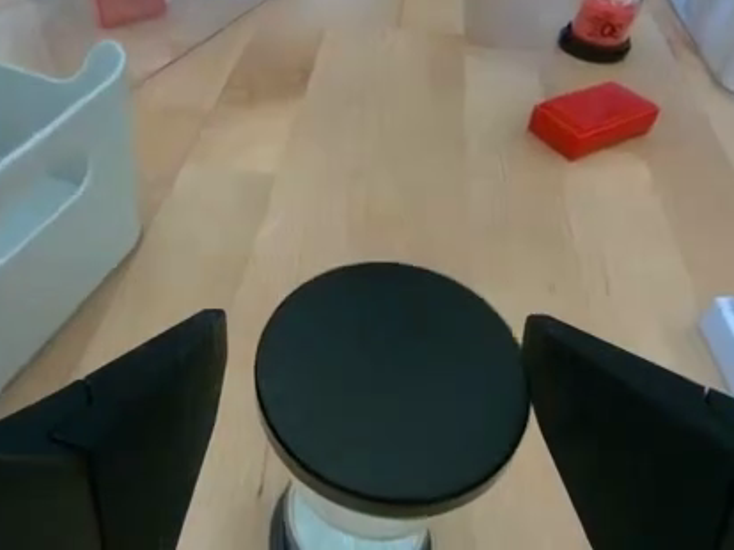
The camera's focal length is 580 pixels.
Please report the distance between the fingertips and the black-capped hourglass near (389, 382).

1.6 centimetres

